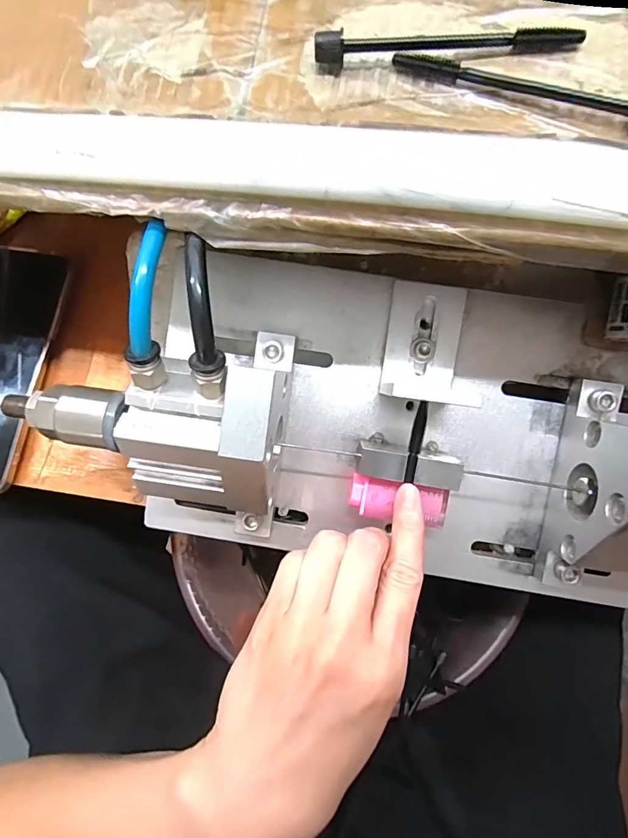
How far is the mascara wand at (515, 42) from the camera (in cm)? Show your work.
Endpoints: (313, 50), (579, 45)
Physical span ≈ 10.2 cm
Span in pixels = √((579 - 313)² + (50 - 45)²) = 266 px
Focal length ≈ 460 px
Depth = focal length × physical span / span in pixels = 460 × 10.2 / 266 = 17.6 cm
